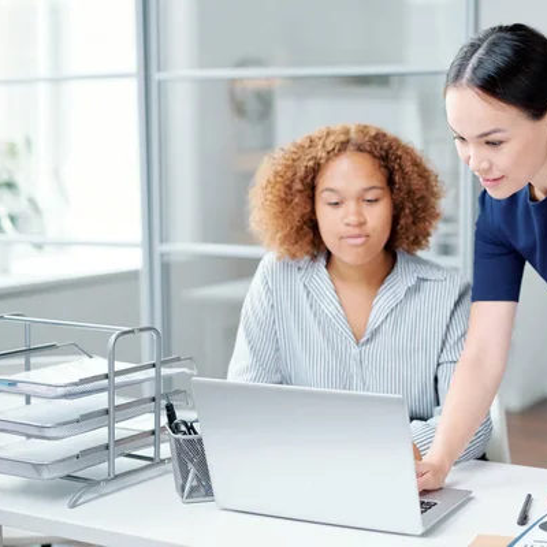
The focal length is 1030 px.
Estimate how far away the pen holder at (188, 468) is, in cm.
147.7
